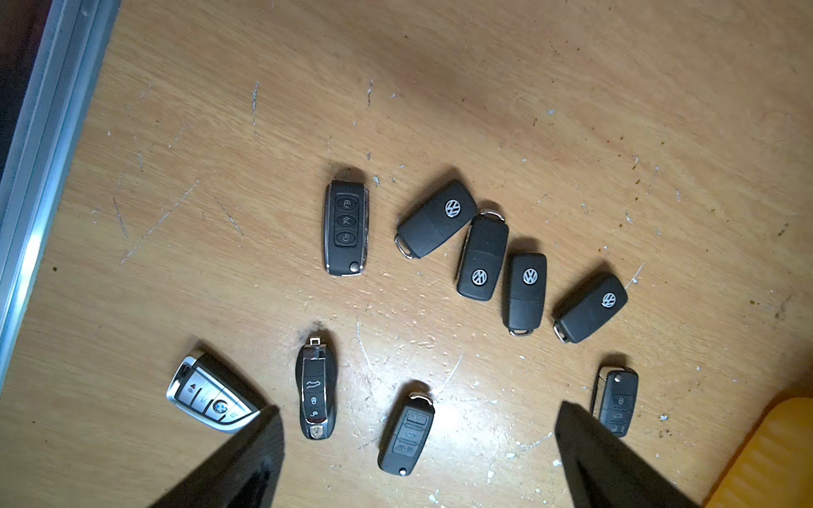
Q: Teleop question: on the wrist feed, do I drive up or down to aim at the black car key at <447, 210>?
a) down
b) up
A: b
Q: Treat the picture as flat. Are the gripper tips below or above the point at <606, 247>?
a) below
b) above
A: a
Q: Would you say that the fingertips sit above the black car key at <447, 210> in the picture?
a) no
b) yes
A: a
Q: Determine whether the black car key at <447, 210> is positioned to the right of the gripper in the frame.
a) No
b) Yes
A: b
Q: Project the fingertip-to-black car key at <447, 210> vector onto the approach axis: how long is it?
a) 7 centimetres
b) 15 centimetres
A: b
